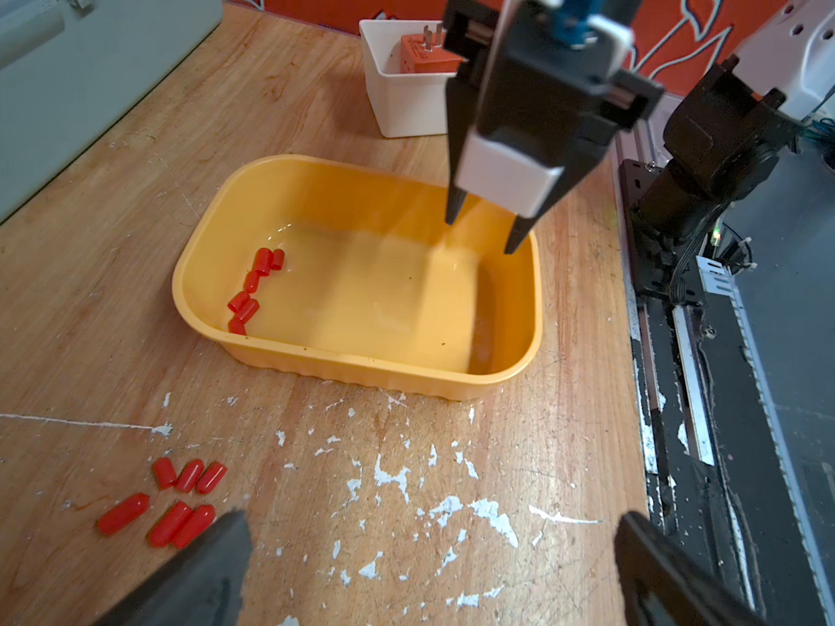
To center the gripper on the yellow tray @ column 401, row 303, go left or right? I'm going with left.
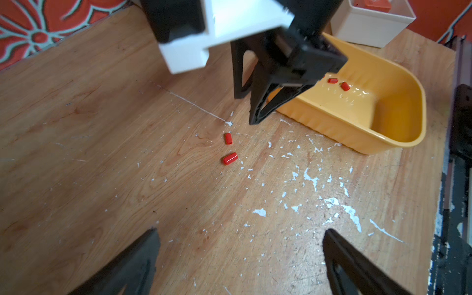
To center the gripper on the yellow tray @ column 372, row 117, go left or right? I'm going with right.
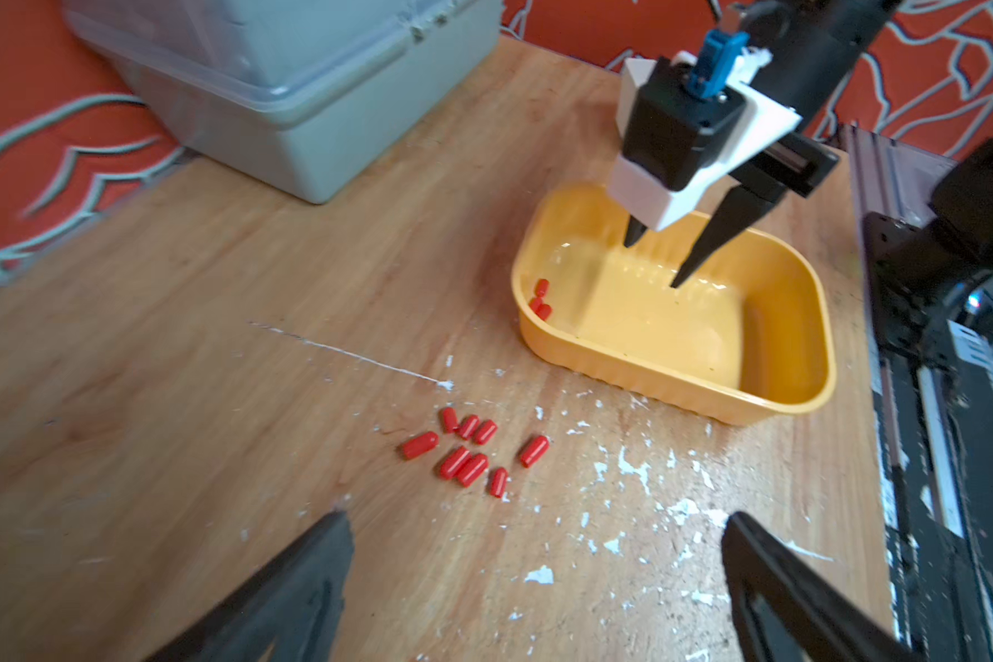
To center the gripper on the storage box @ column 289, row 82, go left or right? I'm going with left.
